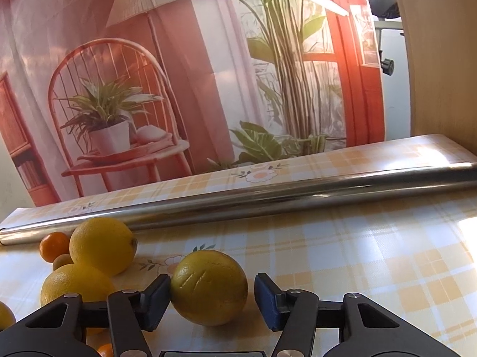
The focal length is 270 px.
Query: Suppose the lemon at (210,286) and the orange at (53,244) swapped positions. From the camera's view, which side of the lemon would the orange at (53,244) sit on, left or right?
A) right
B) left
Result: A
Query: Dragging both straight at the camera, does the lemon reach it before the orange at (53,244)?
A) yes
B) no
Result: A
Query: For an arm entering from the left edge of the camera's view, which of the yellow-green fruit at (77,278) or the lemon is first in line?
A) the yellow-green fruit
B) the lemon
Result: A
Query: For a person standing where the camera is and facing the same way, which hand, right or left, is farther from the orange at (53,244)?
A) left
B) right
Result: B
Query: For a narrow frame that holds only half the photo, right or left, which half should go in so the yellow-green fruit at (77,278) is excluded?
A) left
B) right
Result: B
